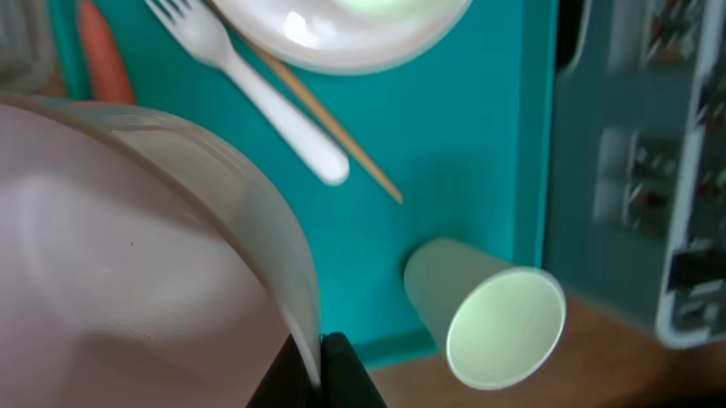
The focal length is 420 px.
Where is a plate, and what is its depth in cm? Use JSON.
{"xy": [272, 3], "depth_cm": 24.1}
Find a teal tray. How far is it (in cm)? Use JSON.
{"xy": [446, 117], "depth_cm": 28.6}
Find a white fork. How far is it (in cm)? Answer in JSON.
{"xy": [191, 22], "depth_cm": 23.1}
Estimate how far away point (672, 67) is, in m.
0.215
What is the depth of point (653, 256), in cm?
23.8
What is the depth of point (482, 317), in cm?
24.7
